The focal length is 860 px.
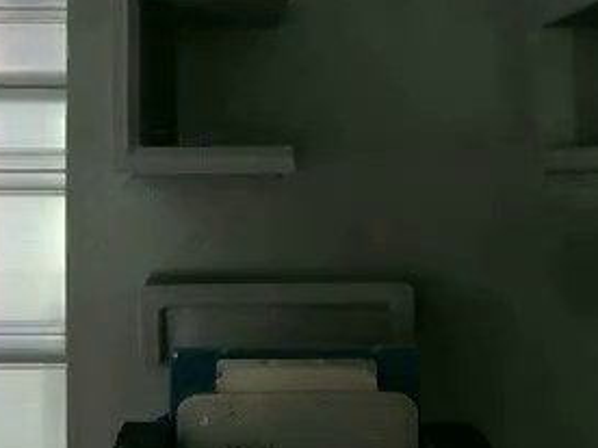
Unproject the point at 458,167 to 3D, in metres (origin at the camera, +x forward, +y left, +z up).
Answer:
(0.197, -0.036, 0.013)

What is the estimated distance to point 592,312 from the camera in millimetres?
204

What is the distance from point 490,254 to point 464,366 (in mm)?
26

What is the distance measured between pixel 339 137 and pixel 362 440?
0.071 meters

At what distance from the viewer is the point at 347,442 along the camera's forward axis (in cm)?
15.0

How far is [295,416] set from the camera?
14.9cm

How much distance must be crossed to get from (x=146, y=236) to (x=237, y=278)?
0.022 metres

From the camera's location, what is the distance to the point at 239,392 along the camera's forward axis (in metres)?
0.149

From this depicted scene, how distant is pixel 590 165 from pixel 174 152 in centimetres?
9.0

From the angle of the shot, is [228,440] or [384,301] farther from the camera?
[384,301]

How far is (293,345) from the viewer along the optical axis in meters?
0.184

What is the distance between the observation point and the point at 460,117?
0.196 m

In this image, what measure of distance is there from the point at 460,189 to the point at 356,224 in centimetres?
2.5

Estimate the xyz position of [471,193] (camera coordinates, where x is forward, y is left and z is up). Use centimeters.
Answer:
(19.8, -3.9, 0.7)

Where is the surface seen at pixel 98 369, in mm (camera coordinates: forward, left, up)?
(193, 45, -32)

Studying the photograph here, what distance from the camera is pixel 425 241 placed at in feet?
0.649

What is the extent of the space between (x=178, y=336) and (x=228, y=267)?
0.020 m

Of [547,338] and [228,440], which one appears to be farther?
[547,338]

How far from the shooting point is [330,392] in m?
0.150

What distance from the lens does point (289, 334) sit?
0.603 feet
